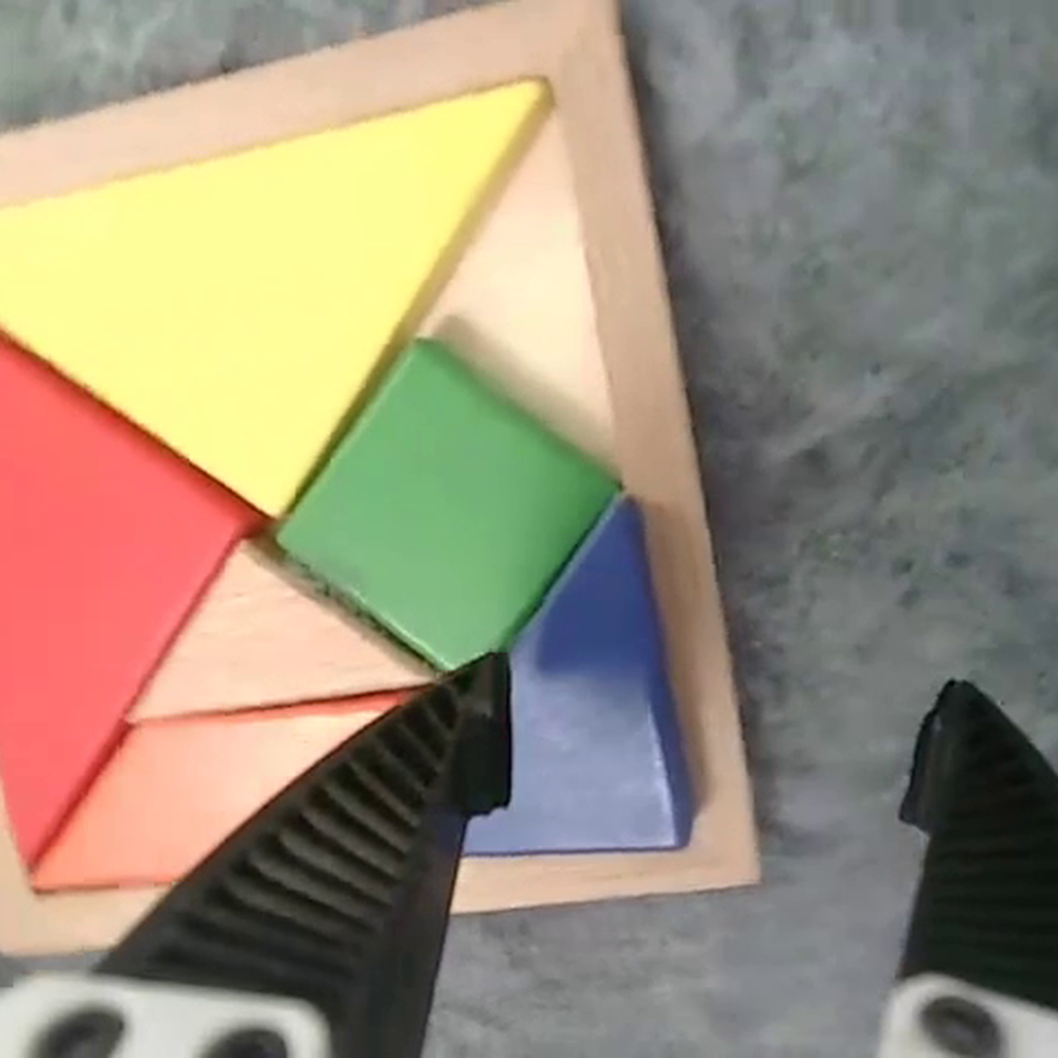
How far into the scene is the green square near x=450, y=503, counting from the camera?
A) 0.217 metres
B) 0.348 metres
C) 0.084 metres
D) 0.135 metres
D) 0.135 metres
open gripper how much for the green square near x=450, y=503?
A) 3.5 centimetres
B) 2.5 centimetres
A) 3.5 centimetres
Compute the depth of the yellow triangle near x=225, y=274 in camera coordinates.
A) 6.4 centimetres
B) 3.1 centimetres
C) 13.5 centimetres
C) 13.5 centimetres
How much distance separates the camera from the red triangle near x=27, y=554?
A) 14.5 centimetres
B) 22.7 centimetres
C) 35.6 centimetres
A) 14.5 centimetres
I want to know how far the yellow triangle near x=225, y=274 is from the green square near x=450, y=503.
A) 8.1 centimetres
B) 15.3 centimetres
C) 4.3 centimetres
C) 4.3 centimetres
